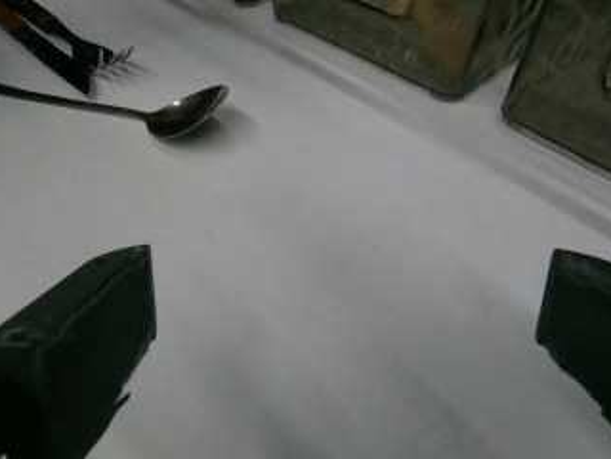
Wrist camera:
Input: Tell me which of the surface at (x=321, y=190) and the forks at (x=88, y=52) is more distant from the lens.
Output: The forks at (x=88, y=52).
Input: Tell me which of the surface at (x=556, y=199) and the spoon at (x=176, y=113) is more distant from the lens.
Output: The spoon at (x=176, y=113).
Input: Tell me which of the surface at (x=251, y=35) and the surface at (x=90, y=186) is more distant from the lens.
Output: The surface at (x=251, y=35).
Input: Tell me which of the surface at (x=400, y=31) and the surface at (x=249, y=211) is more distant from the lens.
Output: The surface at (x=400, y=31).
